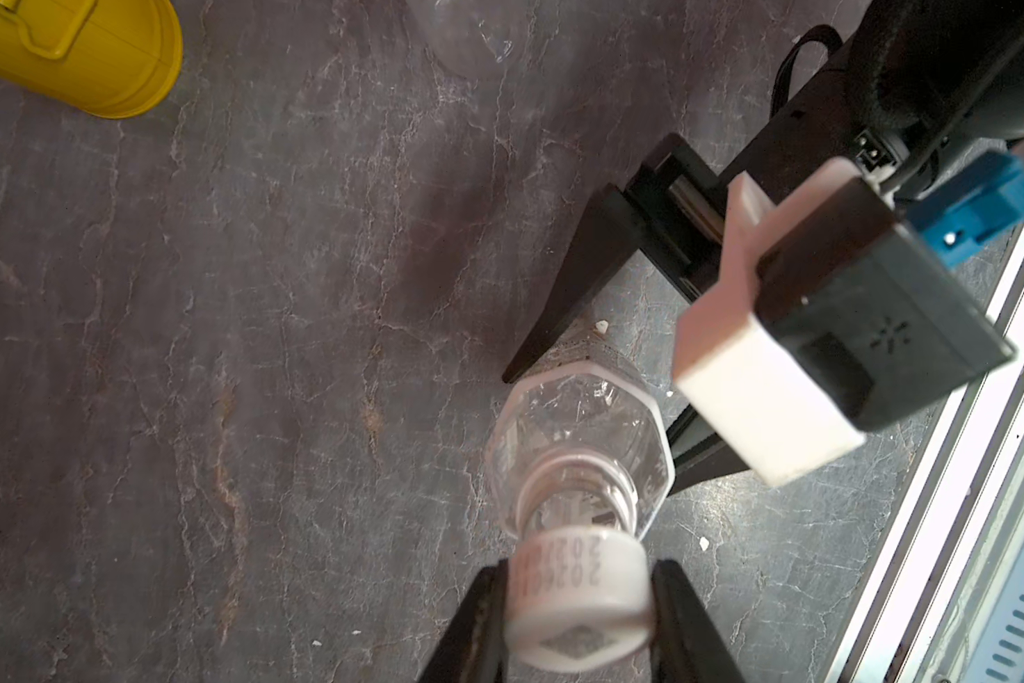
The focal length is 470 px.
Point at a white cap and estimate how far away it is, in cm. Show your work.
Pixel: (581, 592)
Opposite edges: (507, 598), (652, 598)
Size in the image = 652 - 507 = 145 px
True size ~ 2.5 cm
Distance from the camera = focal length * true size / size in the image = 470 * 2.5 / 145 = 8.1 cm
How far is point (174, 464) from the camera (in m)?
0.323
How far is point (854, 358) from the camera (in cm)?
7.6
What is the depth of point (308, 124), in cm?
31.2
